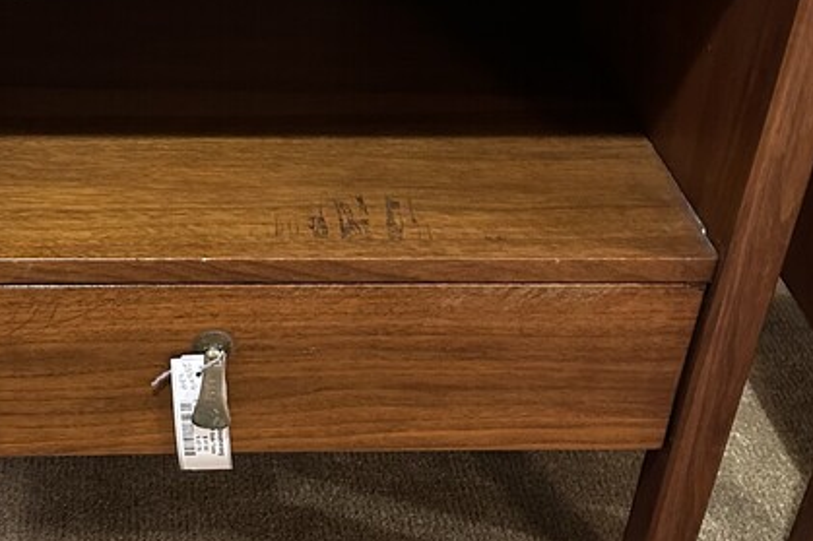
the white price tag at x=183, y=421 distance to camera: 105 cm
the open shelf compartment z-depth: 114 cm
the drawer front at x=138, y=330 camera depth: 103 cm
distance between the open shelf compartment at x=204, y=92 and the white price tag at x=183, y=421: 18 cm
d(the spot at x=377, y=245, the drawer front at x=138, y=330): 12 cm
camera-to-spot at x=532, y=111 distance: 114 cm
